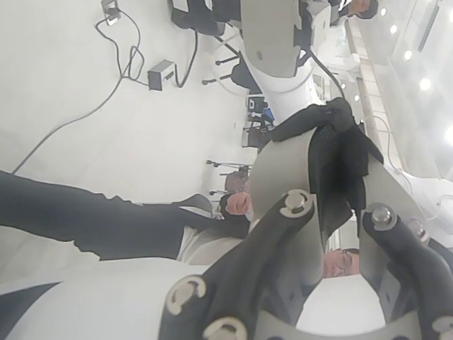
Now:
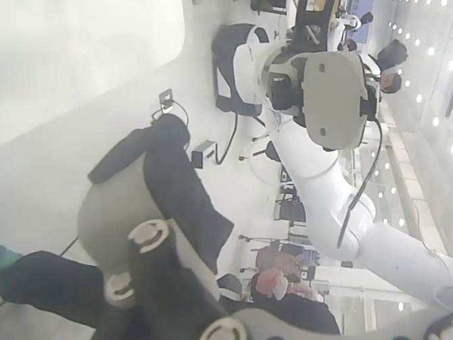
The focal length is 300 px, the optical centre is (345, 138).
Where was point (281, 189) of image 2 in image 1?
[249, 117]
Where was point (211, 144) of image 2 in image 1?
[170, 64]
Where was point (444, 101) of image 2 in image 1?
[418, 33]
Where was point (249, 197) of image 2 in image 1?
[216, 123]
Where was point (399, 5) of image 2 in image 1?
out of view
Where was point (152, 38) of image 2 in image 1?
out of view
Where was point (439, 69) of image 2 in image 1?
out of view
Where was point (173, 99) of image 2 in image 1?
[119, 8]
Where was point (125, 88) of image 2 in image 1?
out of view
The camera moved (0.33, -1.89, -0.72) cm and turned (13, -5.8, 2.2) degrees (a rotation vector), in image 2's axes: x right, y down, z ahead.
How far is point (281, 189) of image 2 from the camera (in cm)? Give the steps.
In image 1: (249, 117)
Lens distortion: small
Corrected for the turn = (249, 117) rotated by (-13, 5.8, -2.2) degrees = (281, 188)
Parallax in y = 188 - 189 = -1 px, too small to triangulate
Estimated depth: about 452.9 cm
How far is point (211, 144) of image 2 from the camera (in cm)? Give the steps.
In image 1: (170, 64)
Lens distortion: small
Corrected for the turn = (170, 64) rotated by (-13, 5.8, -2.2) degrees = (211, 141)
Parallax in y = 141 - 144 = -3 px, too small to triangulate
Estimated depth: about 230.1 cm
